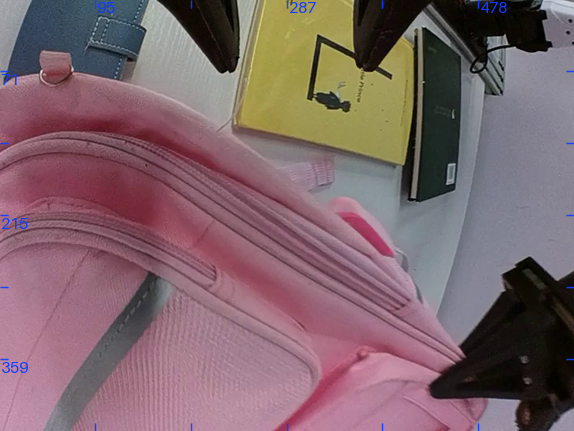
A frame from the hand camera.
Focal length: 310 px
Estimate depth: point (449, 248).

521 mm

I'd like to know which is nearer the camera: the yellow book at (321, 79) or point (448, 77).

the yellow book at (321, 79)

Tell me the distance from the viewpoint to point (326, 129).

263 mm

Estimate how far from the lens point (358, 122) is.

284 mm

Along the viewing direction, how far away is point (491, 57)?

464 mm

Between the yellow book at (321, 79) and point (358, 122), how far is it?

60 mm

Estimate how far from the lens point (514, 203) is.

480 mm

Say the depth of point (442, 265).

518 mm

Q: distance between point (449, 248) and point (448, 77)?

305 mm

